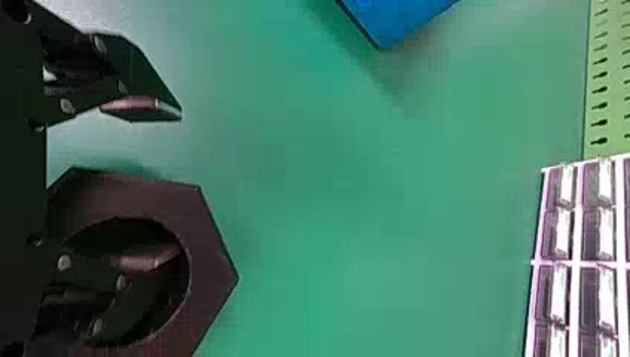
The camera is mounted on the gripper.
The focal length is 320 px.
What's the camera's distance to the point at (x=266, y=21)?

21.3 centimetres

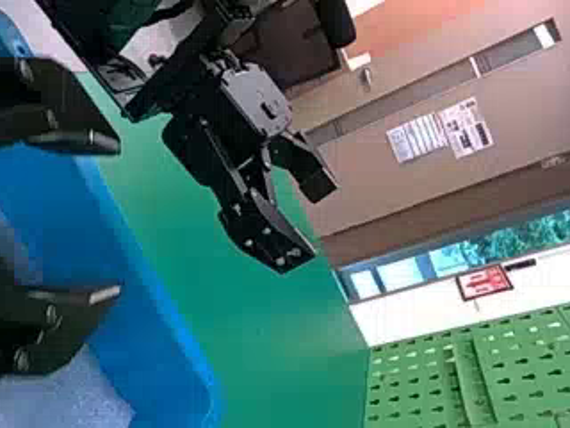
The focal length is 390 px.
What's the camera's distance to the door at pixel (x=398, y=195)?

246.5 centimetres

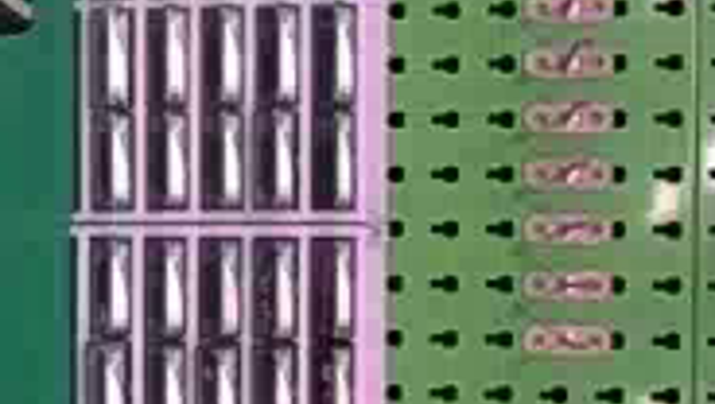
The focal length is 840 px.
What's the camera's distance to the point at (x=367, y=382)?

64.1 centimetres

